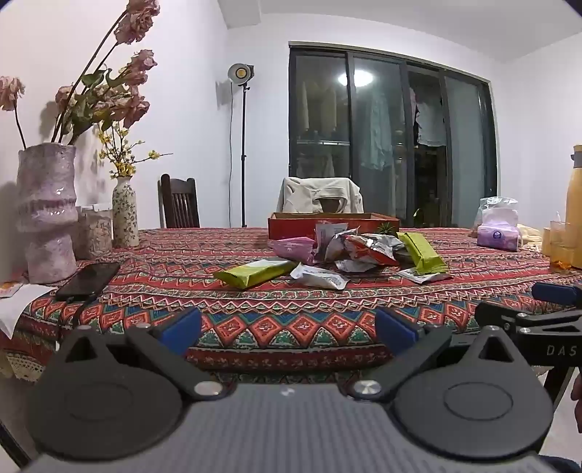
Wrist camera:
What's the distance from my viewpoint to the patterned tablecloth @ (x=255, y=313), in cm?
28.4cm

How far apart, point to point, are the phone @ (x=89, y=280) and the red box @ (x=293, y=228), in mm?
446mm

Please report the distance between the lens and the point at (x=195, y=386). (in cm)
5.7cm

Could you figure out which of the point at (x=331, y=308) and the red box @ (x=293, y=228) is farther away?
the red box @ (x=293, y=228)

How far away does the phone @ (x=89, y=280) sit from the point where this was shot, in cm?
33.4cm

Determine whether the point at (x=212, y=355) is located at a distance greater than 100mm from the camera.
yes

